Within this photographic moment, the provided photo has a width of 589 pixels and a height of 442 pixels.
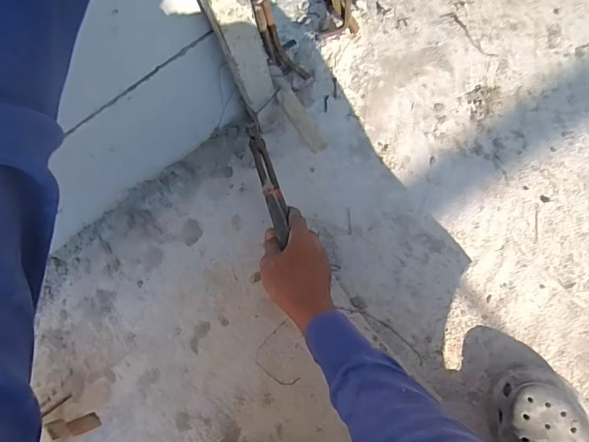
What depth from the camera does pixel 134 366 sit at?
0.61 meters

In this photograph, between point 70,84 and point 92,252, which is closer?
point 70,84

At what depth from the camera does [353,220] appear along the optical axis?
24.23 inches

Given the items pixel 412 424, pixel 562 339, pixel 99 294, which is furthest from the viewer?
pixel 99 294

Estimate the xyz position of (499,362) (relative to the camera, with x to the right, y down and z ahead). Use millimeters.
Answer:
(262, 181, 574)

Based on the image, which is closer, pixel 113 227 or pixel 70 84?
pixel 70 84

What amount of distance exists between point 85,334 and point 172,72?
0.39 metres

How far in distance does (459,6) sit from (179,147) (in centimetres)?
43.7

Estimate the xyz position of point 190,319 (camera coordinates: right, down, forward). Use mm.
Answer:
(-143, 135, 619)

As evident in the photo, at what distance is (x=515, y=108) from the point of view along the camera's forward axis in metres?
0.62

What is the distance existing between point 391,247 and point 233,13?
36.1cm

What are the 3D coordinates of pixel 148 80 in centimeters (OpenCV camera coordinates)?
(-14.5, -13.9, 44.7)

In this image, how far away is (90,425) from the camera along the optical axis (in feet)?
1.85

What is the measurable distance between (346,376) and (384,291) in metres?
0.23

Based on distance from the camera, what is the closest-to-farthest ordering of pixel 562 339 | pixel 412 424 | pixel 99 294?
pixel 412 424 → pixel 562 339 → pixel 99 294

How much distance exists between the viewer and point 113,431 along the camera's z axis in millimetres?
600

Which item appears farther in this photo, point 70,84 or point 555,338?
point 555,338

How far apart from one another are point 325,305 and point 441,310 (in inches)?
8.05

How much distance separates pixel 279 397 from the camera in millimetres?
598

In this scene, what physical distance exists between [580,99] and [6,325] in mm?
700

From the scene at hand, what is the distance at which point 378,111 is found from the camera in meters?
0.63

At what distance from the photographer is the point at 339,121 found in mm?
631

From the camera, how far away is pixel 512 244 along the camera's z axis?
1.945 ft
